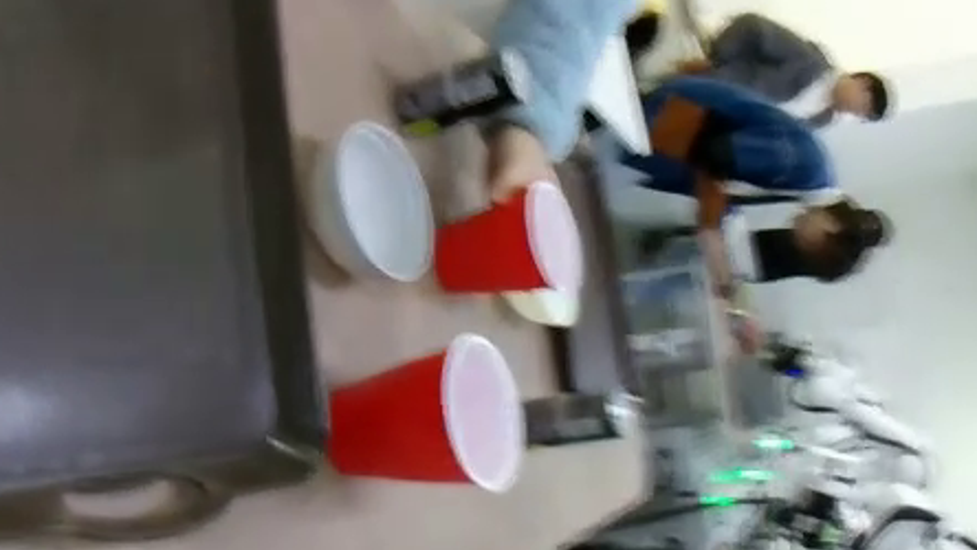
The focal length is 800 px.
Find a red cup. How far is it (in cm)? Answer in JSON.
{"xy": [438, 419], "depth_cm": 45.7}
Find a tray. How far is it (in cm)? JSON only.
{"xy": [80, 302], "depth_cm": 34.8}
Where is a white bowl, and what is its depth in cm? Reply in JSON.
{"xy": [368, 205], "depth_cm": 57.0}
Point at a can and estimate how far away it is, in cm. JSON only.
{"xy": [487, 84], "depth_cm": 62.5}
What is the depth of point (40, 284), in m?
0.328
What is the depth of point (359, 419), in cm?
49.7
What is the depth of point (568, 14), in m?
0.714
